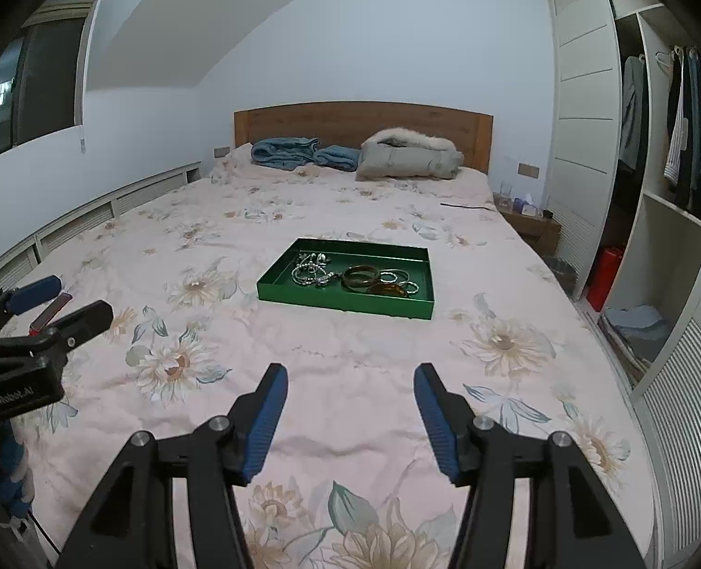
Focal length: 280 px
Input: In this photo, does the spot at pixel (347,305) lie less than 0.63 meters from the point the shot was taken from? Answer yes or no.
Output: yes
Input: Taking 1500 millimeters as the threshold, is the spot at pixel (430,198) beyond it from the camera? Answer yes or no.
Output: no
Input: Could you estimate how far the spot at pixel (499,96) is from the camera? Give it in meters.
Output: Looks like 1.368 meters.
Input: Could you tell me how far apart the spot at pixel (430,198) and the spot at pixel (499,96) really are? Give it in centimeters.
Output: Roughly 109.4 centimeters.
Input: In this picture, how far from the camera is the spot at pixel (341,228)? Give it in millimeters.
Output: It's about 788 millimeters away.
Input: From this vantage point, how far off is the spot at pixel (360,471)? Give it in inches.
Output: It's 9.1 inches away.
